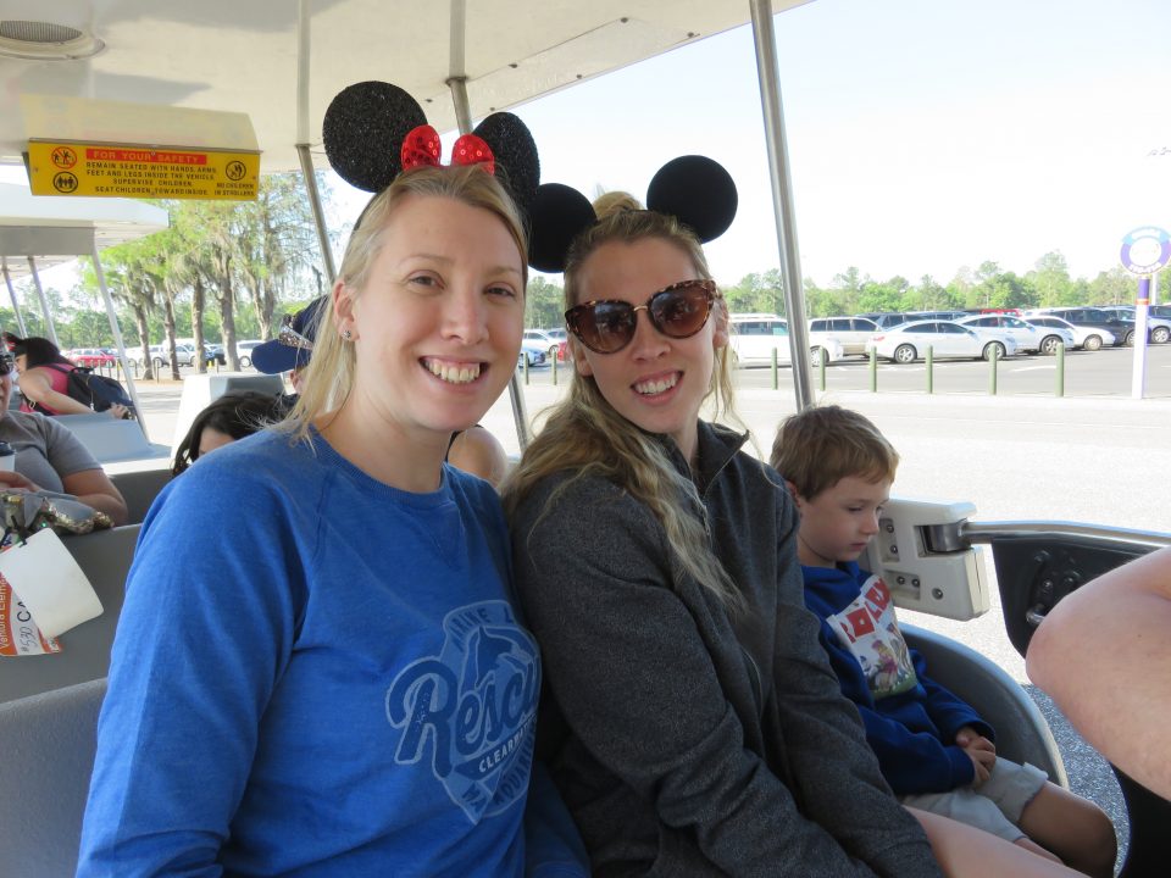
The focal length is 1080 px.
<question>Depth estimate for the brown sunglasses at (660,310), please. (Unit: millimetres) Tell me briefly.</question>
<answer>The z-distance from the camera to the brown sunglasses at (660,310) is 1007 mm.</answer>
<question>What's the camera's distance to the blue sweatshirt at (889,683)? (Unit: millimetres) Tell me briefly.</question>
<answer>The range from the camera to the blue sweatshirt at (889,683) is 1160 mm.</answer>
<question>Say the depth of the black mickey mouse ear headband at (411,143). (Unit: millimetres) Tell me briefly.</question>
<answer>The camera is separated from the black mickey mouse ear headband at (411,143) by 939 mm.</answer>
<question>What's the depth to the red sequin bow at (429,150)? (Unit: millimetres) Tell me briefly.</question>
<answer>From the lens, the red sequin bow at (429,150) is about 942 mm away.</answer>
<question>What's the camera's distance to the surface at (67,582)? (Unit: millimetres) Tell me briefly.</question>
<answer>The range from the camera to the surface at (67,582) is 1285 mm.</answer>
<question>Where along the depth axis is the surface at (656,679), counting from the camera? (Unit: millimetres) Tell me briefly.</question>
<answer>From the lens, the surface at (656,679) is about 861 mm away.</answer>
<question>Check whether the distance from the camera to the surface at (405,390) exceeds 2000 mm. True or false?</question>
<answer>false</answer>
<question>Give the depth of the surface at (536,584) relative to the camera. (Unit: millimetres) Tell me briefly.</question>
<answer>The surface at (536,584) has a depth from the camera of 896 mm.</answer>
